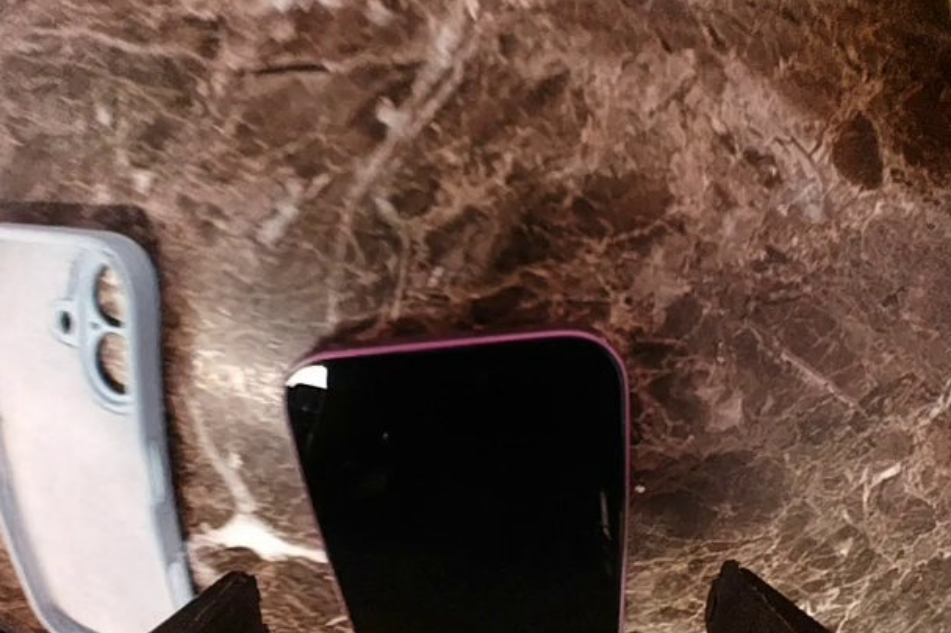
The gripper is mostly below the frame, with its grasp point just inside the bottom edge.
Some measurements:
### side-to-side offset of the purple-edged phone at (x=463, y=461) from fingertips
0.5 centimetres left

### Compute the lateral displacement of the phone case at (x=88, y=514) from the center of the fingertips.
A) 12.1 centimetres left
B) 12.1 centimetres right
A) 12.1 centimetres left

### After a 6 centimetres push forward along its pointing axis, is the end effector still shy of the purple-edged phone at (x=463, y=461)?
A) Yes
B) No
B) No

### I'm the arm. In my wrist camera, how far is the purple-edged phone at (x=463, y=461) above or below where I'm pointing?
1.8 centimetres up

### Estimate how much forward motion is left before the fingertips draw level with the phone case at (x=88, y=514).
A) 2.8 centimetres
B) 1.4 centimetres
A) 2.8 centimetres

